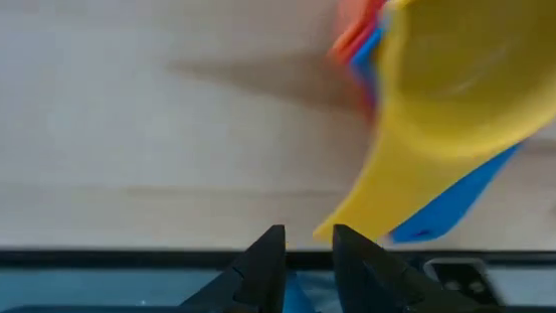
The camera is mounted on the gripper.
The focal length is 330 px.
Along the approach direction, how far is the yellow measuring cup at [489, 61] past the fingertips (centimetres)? 3.8cm
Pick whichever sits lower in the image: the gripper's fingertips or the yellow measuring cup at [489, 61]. The gripper's fingertips
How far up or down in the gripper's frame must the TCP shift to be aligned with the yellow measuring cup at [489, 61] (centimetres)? 5.7cm up
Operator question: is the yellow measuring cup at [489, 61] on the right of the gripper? Yes
